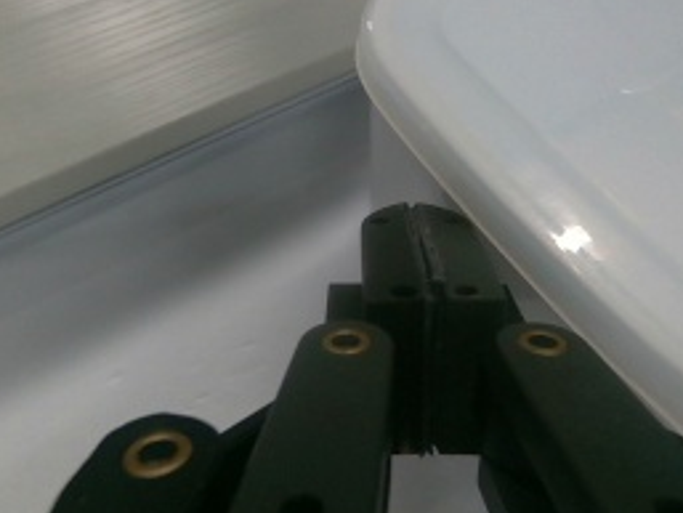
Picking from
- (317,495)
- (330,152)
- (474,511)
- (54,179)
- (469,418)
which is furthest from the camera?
(330,152)

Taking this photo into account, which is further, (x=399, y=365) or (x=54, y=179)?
(x=54, y=179)

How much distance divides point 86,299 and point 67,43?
8.5 centimetres

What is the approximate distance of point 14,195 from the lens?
0.148 m

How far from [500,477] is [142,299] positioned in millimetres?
102

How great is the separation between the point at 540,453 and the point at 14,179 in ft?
0.467

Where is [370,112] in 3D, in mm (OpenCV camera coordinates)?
(9, -44, 177)

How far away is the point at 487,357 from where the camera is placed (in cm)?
7.8

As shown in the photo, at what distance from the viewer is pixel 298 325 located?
0.142 m

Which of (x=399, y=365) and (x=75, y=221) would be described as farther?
(x=75, y=221)

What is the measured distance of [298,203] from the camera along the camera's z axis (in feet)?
0.538

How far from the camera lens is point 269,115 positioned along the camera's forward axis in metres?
0.181

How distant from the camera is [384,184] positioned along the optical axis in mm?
163

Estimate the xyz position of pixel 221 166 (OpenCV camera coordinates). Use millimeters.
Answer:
(-35, -26, 172)

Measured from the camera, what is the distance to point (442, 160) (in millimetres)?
125

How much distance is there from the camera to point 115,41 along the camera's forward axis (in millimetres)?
182

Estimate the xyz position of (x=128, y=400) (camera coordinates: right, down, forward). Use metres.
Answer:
(-0.048, 0.032, 0.132)

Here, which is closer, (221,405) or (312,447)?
(312,447)

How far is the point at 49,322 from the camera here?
0.143 metres

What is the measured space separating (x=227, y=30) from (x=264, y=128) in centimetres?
3.4

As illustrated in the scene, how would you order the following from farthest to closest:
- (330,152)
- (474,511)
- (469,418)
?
(330,152) > (474,511) > (469,418)

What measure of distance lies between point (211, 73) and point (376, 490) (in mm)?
147

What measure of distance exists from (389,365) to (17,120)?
13.9 cm
